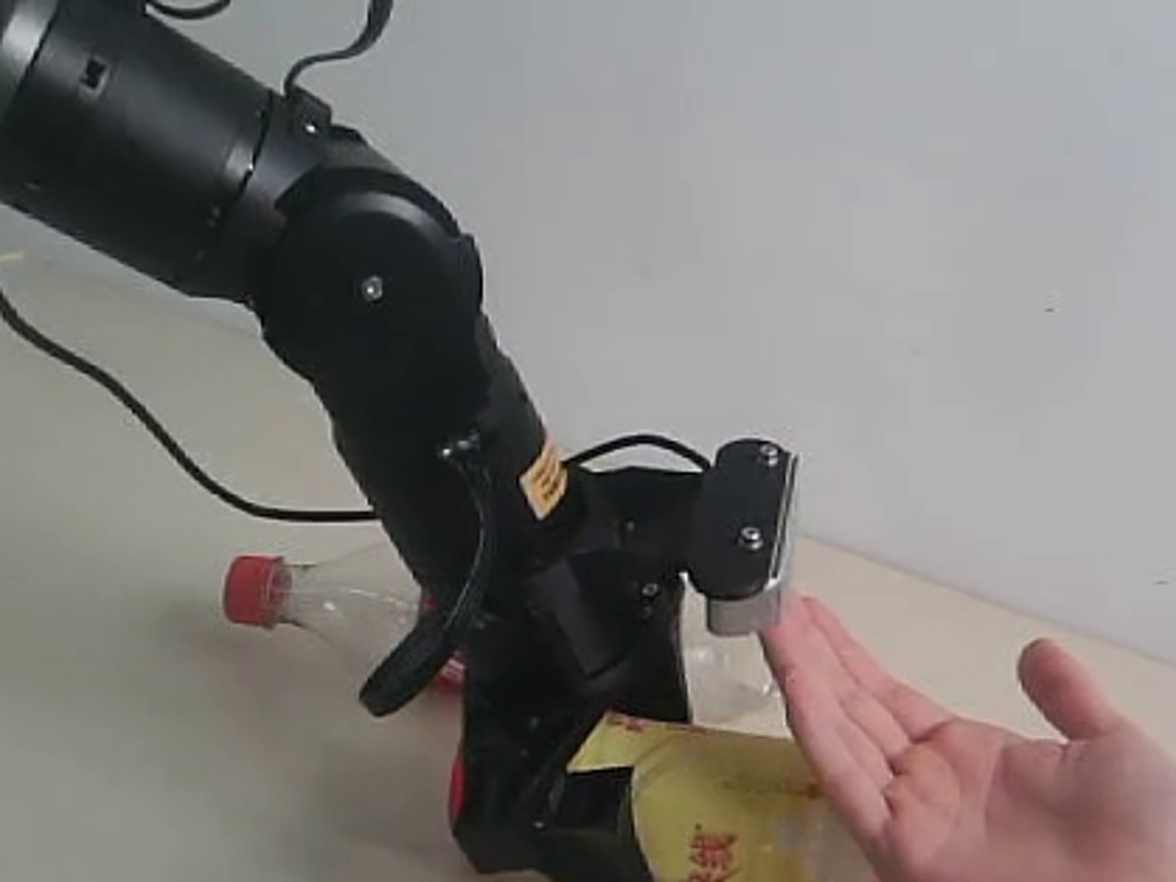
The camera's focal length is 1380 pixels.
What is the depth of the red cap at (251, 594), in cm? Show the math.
Actual size ≈ 3.1 cm
Edge pixels: (247, 625), (257, 556)
Size in the image = √((257 − 247)² + (625 − 556)²) = 70 px
Distance from the camera = focal length × actual size / size in the image = 1380 × 3.1 / 70 = 61.1 cm
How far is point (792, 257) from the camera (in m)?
0.747
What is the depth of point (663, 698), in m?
0.516
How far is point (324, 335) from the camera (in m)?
0.371
